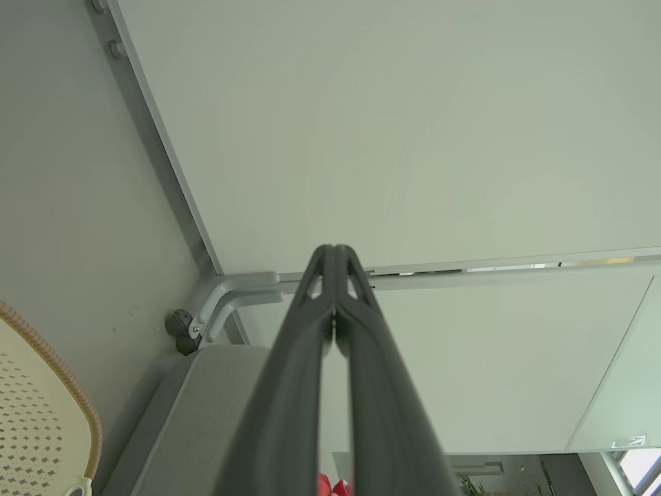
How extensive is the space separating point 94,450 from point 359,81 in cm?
70.9

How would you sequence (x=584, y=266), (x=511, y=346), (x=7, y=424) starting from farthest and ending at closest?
(x=511, y=346) → (x=584, y=266) → (x=7, y=424)

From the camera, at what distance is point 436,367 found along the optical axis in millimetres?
1109

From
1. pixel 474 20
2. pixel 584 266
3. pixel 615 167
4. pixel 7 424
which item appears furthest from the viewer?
pixel 584 266

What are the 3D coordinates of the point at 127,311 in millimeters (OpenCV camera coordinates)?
(-413, 129, 676)

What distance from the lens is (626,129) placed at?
0.645 metres

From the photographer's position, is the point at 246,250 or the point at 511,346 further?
the point at 511,346

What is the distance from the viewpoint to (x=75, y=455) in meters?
0.403

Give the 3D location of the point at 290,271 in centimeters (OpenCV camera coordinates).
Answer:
(-10.8, 6.2, 92.2)

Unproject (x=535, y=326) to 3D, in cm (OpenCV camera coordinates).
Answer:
(59.0, 22.7, 97.6)

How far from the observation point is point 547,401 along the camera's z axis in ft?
3.843

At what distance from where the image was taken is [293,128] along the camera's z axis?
0.696m

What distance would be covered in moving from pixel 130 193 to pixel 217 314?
0.387 meters

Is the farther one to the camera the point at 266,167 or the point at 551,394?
the point at 551,394

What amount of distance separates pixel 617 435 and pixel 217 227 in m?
1.660

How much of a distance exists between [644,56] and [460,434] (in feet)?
4.310

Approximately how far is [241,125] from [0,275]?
0.477m

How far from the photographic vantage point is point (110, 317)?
633 millimetres

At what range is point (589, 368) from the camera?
3.482 feet

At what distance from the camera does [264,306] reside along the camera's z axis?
1.009 metres

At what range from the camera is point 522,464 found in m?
4.092

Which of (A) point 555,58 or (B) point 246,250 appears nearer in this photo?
(A) point 555,58

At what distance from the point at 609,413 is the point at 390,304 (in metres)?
0.974
